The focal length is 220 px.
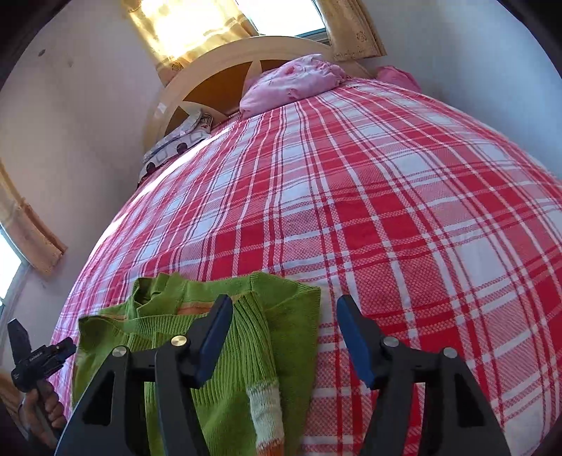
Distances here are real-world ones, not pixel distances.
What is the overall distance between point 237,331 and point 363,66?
1280mm

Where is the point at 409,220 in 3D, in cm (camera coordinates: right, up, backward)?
(13.6, 2.3, -20.4)

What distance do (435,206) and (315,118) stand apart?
513 mm

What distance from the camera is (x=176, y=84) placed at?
1.11 m

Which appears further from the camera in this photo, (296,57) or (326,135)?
(296,57)

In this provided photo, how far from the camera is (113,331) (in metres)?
0.24

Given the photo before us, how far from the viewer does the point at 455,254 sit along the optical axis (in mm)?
154

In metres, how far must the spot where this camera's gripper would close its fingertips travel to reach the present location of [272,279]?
0.08

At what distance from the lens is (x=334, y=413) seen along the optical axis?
0.11 m

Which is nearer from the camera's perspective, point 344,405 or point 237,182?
point 344,405

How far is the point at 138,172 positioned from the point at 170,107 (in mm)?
737

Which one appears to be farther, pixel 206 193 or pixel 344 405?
pixel 206 193

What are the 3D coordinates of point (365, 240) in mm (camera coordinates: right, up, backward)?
(85, 1, -213)

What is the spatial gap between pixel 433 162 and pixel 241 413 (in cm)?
37.6

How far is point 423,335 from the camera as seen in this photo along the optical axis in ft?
0.42

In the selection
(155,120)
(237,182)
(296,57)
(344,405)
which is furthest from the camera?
(155,120)

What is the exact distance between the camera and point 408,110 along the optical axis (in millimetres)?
416

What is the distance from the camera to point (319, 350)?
0.15 m

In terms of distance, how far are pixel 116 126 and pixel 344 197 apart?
2015 millimetres

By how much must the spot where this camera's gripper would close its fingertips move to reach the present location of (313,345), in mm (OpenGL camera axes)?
(22, -45, -25)

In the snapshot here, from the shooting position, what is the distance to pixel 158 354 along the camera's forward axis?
0.211 ft

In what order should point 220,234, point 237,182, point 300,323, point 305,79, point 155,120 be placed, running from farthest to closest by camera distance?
point 155,120 > point 305,79 > point 237,182 > point 220,234 > point 300,323

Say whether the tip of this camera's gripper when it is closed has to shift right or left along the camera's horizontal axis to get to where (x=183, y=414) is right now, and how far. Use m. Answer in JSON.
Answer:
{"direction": "left", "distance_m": 0.029}

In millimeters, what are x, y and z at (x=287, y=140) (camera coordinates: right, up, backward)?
(11, 258, -511)

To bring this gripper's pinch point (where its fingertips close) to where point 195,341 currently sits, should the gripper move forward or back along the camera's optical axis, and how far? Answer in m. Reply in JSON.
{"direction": "back", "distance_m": 0.051}

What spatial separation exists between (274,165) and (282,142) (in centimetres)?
13.1

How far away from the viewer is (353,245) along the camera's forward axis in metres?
0.21
